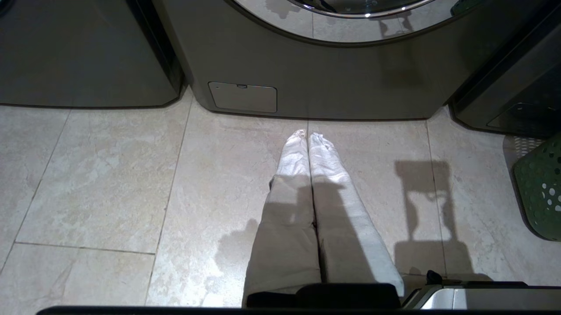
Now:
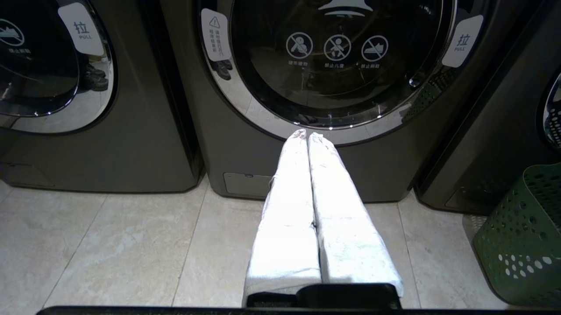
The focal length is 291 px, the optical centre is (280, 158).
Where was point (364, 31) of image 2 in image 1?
out of view
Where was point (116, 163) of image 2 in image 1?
[64, 70]
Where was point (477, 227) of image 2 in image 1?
[521, 151]
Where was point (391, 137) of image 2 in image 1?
[444, 30]
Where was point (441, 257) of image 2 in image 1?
[471, 186]
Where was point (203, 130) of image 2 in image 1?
[171, 20]
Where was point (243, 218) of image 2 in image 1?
[237, 138]
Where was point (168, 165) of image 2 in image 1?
[135, 72]
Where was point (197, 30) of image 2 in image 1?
out of view
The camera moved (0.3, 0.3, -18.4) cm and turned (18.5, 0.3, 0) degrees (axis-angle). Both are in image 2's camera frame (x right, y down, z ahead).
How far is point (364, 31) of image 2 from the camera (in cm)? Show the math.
Match in image 1: out of view, so can't triangulate
Depth ≈ 53.5 cm
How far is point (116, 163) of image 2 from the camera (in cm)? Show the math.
Match in image 1: (64, 70)
Lens distortion: small
Without the rotation = (64, 70) rotated by (-18.5, -0.3, 0) degrees = (71, 166)
Disparity in x = 71 − 116 = -45 px
Pixels from centre = 71 − 280 = -209 px
Depth = (focal length × move right − pixels from centre × move ahead) / disparity = (291 × 0.3 − (-209) × (-18.4)) / (-45) = (87.3 − 3845.6) / (-45) = -3758.3 / (-45) = 83.5 cm
